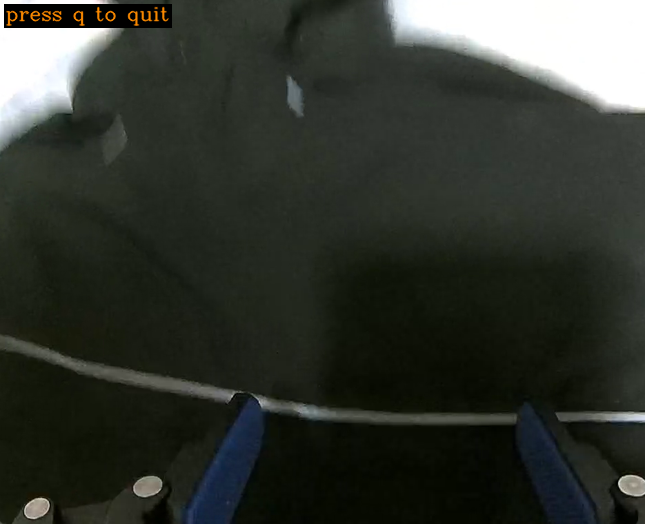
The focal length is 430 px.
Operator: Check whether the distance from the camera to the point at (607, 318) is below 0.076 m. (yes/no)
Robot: no
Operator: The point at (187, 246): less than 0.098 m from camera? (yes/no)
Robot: no
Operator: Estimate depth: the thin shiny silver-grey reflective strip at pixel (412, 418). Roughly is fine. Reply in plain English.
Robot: Looks like 0.15 m.
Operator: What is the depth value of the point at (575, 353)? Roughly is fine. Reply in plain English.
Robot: 0.14 m.
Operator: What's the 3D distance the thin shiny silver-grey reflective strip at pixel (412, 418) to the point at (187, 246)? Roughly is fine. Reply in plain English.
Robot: Approximately 0.13 m.
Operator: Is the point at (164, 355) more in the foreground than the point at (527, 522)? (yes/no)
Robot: no
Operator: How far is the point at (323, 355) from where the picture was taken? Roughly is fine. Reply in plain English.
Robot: It's 0.16 m away.
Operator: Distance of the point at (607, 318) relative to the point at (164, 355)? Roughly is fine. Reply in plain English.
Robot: The distance is about 0.19 m.
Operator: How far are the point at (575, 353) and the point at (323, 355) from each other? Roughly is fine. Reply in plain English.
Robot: Best guess: 0.10 m.
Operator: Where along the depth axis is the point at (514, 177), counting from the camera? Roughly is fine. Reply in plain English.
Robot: Approximately 0.17 m.
